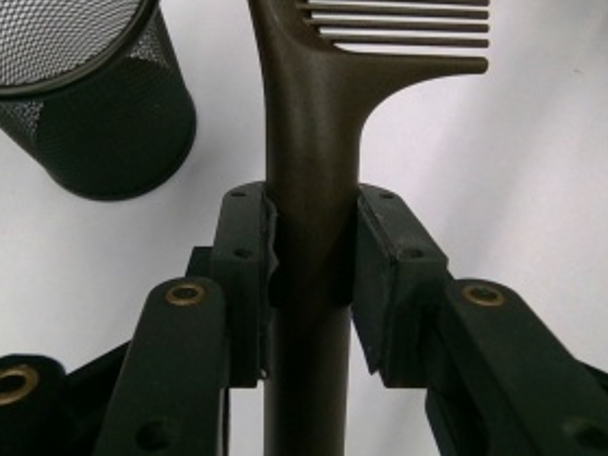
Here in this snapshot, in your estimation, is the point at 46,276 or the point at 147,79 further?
the point at 46,276

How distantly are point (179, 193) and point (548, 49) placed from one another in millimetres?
220

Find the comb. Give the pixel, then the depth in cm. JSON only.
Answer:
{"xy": [312, 116], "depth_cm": 8.2}

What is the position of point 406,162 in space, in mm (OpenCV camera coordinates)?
(52, -34, 246)

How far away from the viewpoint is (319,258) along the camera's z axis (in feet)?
0.303

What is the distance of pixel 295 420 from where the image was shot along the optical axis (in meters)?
0.097

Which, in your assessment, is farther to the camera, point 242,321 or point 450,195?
point 450,195

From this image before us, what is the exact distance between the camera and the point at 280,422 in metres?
0.098

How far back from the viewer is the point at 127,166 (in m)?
0.209

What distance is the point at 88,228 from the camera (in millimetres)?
228

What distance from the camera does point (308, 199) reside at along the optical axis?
8.7 cm

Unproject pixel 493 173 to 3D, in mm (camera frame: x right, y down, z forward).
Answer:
(97, -28, 247)

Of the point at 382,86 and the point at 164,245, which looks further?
the point at 164,245

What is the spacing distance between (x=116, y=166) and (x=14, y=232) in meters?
0.070

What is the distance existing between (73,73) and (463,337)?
0.445ft

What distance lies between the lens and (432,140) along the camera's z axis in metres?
0.251

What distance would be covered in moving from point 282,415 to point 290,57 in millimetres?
70

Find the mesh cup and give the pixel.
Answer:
[51, 73]

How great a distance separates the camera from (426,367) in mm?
79
